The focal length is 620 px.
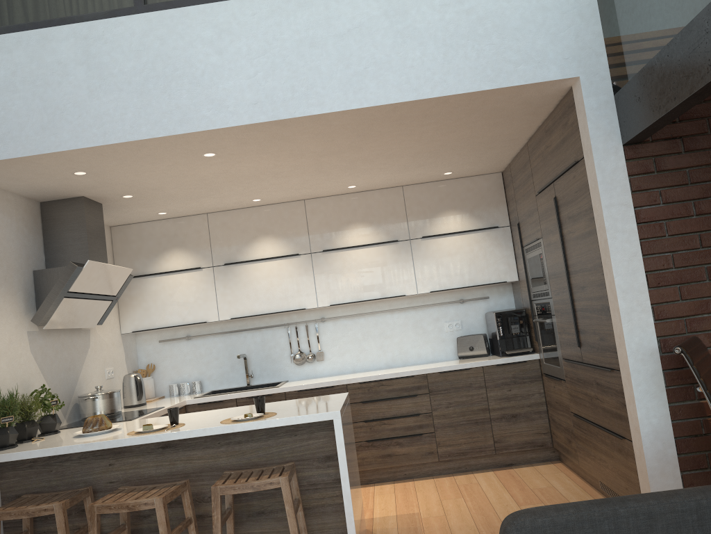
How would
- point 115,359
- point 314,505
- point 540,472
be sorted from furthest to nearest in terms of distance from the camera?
point 115,359
point 540,472
point 314,505

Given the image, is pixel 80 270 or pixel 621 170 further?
pixel 80 270

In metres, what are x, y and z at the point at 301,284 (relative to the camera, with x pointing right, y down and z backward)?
(-0.46, 0.15, -5.29)

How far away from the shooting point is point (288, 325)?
5.54m

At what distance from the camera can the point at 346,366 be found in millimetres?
5532

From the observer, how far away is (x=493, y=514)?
381 centimetres

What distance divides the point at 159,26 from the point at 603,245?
8.70ft

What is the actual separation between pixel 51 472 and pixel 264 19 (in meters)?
2.74

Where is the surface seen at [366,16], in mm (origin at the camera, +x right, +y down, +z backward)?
(62, -1344, -3307)

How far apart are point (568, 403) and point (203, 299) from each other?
3.05m

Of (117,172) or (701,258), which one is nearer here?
(701,258)

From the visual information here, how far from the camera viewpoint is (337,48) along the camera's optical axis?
330 cm

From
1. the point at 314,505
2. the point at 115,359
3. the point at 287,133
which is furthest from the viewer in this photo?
the point at 115,359

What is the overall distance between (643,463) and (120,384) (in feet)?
13.2

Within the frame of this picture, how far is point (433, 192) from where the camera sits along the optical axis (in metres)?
5.31

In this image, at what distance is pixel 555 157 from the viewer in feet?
12.5

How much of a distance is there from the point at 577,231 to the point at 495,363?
1627 mm

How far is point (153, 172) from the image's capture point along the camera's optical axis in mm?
3944

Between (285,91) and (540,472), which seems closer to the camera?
(285,91)

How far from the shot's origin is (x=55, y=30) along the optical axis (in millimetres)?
3377

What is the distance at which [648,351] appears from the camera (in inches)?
122

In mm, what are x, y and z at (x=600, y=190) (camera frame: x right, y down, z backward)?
(1262, -396, -3175)

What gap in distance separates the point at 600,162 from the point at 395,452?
279cm
